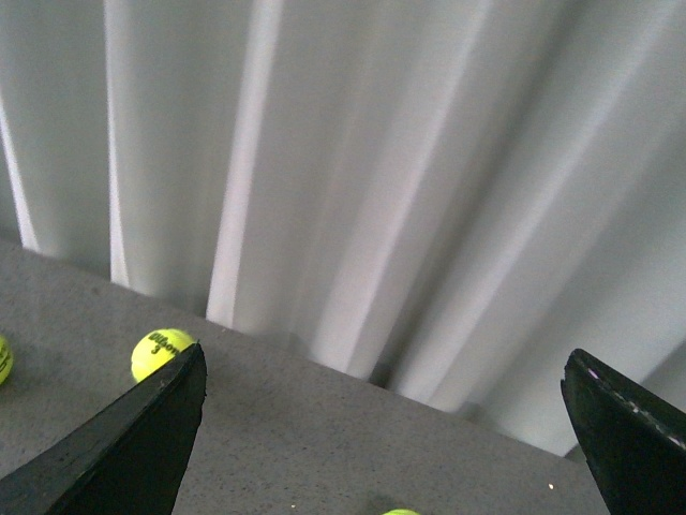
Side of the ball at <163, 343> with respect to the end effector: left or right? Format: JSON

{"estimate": "left"}

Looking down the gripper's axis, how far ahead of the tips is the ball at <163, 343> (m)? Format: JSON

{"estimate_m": 0.286}

